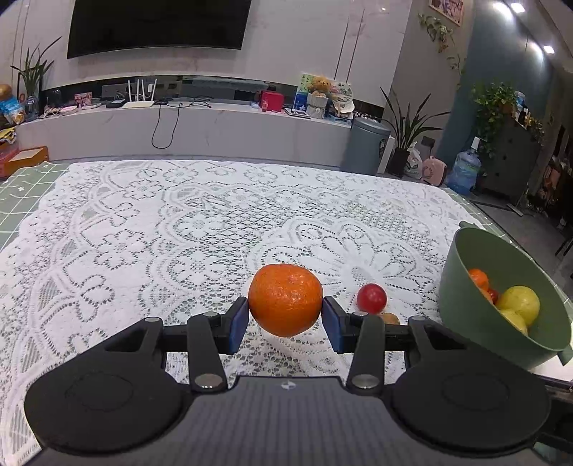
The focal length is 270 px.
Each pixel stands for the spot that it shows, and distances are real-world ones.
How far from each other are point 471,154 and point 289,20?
195.6 centimetres

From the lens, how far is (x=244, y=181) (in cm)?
43.7

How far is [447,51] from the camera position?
5.277 feet

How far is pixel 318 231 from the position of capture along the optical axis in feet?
1.152

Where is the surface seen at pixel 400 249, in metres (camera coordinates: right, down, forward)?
(0.161, 0.014, 0.359)

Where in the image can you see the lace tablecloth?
(143, 233)

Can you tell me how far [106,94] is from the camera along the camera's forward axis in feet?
4.364

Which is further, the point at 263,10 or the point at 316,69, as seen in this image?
the point at 316,69

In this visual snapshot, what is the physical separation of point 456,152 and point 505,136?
64.8 cm

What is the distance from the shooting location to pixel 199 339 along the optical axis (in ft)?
0.270

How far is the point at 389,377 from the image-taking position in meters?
0.193

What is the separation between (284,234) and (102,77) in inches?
74.77

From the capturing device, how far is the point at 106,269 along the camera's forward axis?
0.225 metres

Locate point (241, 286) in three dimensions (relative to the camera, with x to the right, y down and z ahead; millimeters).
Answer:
(-44, 45, 251)

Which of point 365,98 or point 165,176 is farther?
point 365,98

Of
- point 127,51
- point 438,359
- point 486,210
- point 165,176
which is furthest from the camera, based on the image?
point 486,210

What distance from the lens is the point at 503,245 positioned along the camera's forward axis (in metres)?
0.281

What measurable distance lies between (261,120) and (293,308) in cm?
160.1
